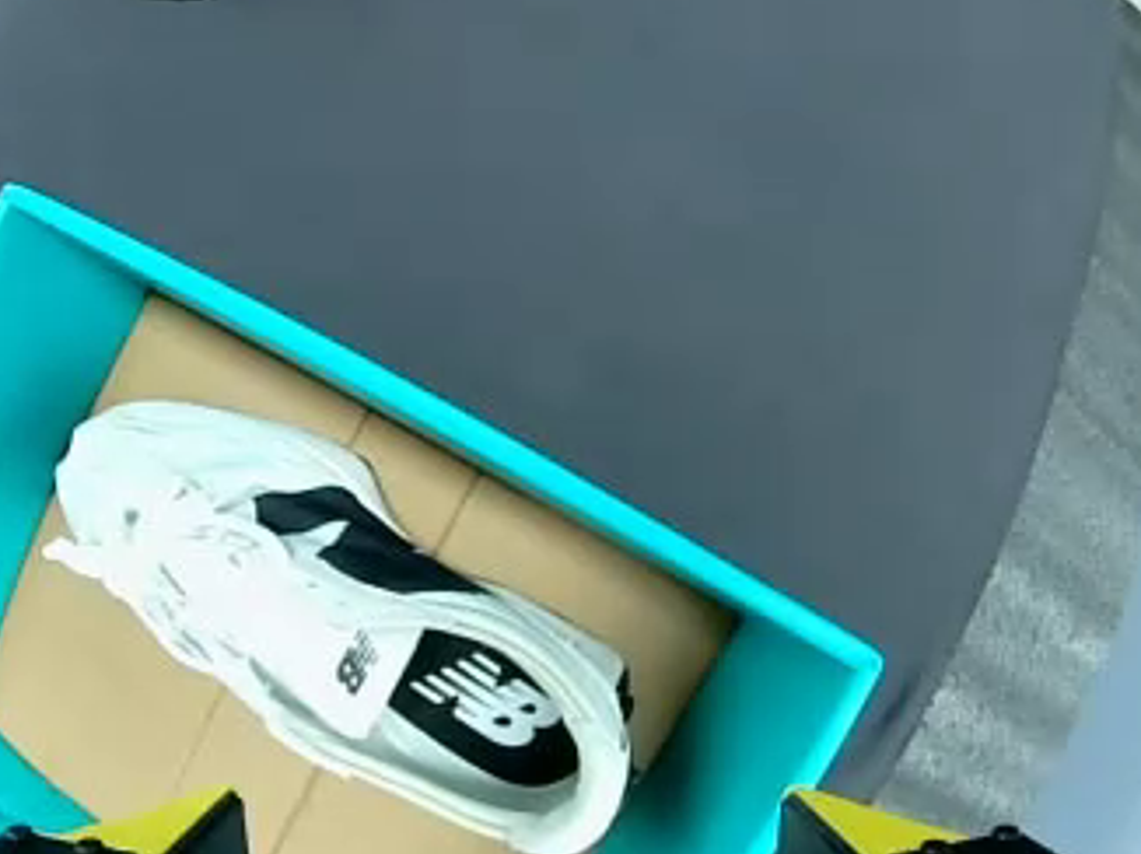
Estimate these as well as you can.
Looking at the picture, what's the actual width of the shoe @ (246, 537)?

9.0 centimeters

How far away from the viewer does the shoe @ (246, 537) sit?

26.2 centimeters

